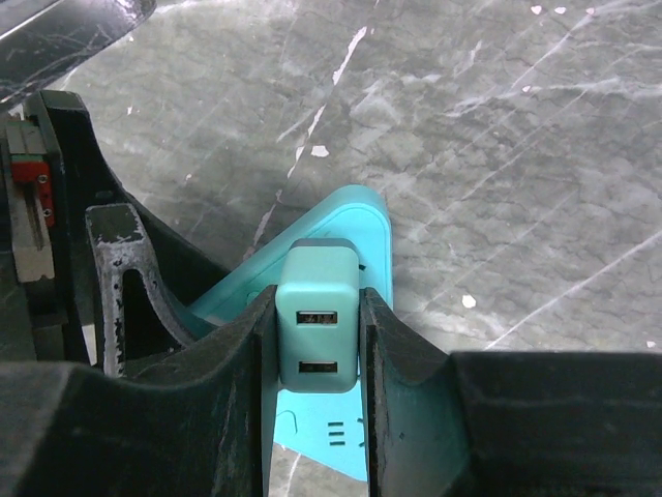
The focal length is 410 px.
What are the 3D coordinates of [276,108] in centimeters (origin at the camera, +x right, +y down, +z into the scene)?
(-3.2, -7.1, 20.9)

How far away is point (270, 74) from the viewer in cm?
20.6

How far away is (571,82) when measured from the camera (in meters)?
0.193

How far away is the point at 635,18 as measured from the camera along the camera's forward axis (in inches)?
7.30

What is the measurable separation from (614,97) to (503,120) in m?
0.052

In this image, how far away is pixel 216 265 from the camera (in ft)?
0.675

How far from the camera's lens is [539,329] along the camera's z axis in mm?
217

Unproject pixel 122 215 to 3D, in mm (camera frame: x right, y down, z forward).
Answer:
(-49, -7, 92)

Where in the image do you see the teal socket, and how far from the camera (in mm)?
[367, 223], 160 mm

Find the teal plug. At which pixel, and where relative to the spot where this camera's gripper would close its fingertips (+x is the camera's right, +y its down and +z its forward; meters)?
(319, 312), offset (-0.003, 0.003, -0.025)

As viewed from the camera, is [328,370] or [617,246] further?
[617,246]

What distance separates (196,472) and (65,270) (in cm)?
7.3

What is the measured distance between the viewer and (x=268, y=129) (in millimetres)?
212

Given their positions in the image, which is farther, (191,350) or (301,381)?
(301,381)

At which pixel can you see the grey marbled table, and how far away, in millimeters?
(495, 156), 203 millimeters

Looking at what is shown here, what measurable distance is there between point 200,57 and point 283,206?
0.287ft

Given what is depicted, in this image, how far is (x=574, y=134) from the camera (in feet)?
0.647

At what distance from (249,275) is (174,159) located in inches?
3.66

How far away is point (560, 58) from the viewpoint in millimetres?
192

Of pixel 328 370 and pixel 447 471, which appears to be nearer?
pixel 447 471
